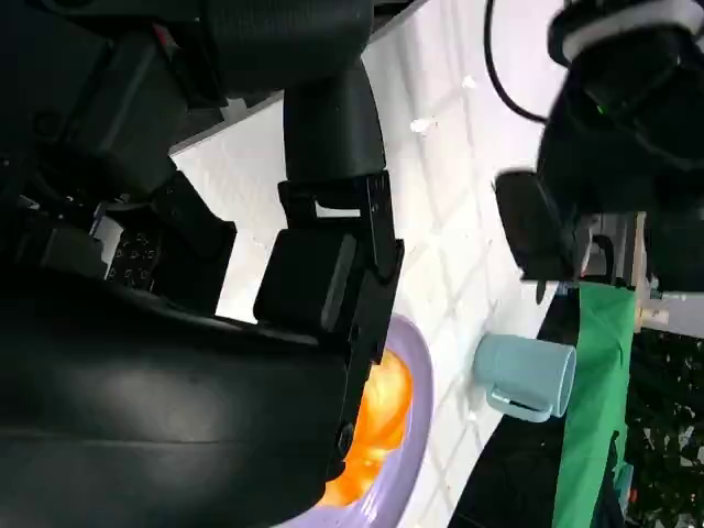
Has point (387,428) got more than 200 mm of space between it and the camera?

yes

